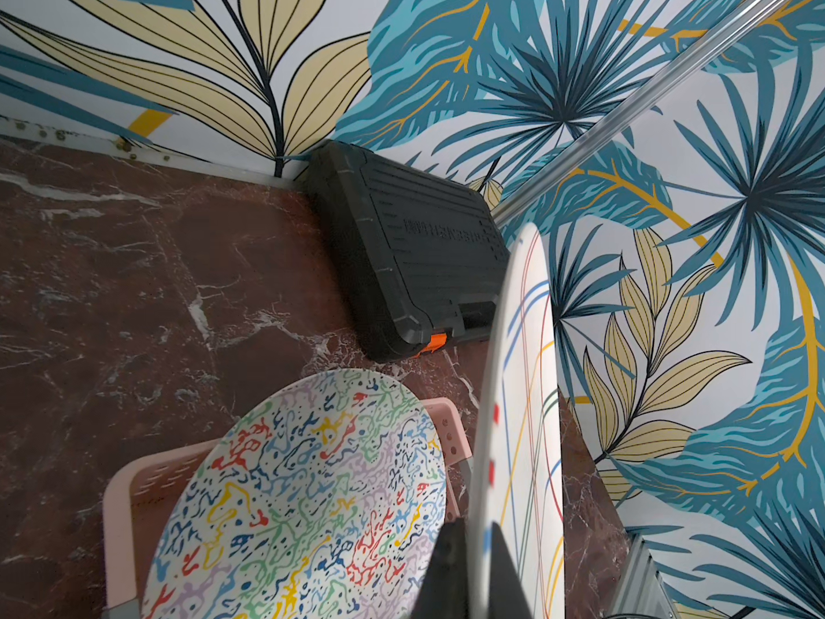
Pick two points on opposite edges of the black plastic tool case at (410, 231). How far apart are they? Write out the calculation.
Real span ≈ 26.8 cm
Edges: (385, 158), (449, 342)
Span in the image = √((449 − 385)² + (342 − 158)²) = 195 px
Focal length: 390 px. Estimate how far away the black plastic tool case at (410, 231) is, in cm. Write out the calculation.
Depth = focal length × real span ÷ span in the image = 390 × 26.8 ÷ 195 = 53.6 cm
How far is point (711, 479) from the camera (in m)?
0.740
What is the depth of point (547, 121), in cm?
71.4
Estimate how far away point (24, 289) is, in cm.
27.8
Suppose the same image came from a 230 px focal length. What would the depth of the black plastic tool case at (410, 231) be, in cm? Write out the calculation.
Depth = focal length × real span ÷ span in the image = 230 × 26.8 ÷ 195 = 31.6 cm
